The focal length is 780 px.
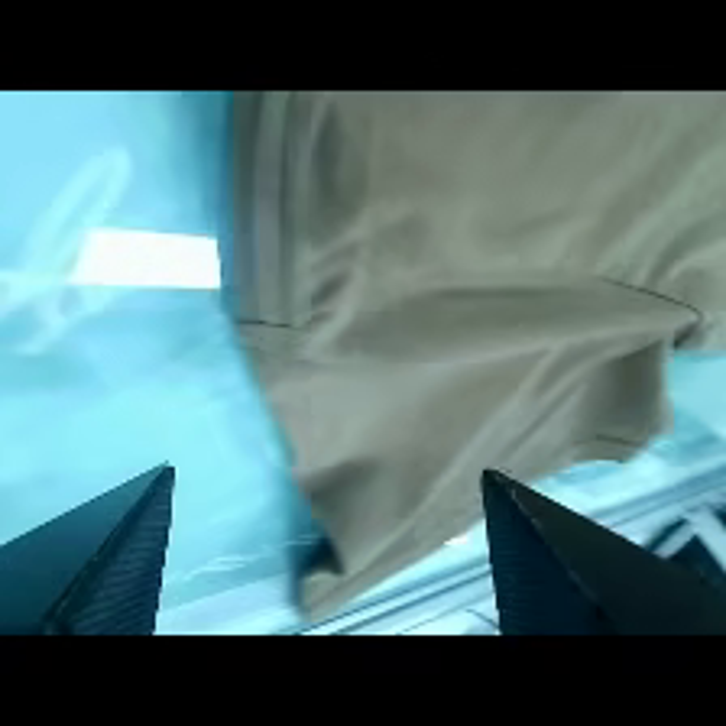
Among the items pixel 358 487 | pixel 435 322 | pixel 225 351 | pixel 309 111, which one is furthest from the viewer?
pixel 358 487

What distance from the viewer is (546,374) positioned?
30.8cm

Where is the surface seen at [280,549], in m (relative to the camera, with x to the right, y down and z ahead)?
(-0.022, 0.065, 0.290)

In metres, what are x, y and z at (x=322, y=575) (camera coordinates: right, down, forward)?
(-0.006, 0.083, 0.323)

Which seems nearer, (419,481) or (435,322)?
(435,322)

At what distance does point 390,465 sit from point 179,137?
165 millimetres

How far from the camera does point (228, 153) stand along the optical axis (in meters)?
0.155

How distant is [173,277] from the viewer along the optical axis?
0.552 ft

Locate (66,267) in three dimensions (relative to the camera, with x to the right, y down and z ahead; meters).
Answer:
(-0.053, -0.021, 0.152)

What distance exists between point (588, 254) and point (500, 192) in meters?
0.065

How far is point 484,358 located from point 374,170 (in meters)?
0.108

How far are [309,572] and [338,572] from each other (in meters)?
0.019

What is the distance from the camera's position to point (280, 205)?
6.58 inches

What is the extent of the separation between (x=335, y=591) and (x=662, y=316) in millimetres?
187

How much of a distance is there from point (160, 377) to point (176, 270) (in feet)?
0.105

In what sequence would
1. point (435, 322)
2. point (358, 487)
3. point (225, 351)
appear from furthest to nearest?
point (358, 487)
point (435, 322)
point (225, 351)

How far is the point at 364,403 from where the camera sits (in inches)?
9.65

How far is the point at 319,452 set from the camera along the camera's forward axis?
0.251 metres

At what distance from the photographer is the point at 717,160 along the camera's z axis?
0.266 m

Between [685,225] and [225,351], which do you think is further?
[685,225]

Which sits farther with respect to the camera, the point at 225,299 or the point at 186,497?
the point at 186,497

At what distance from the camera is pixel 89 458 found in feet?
0.637

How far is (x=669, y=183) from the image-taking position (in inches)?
10.18
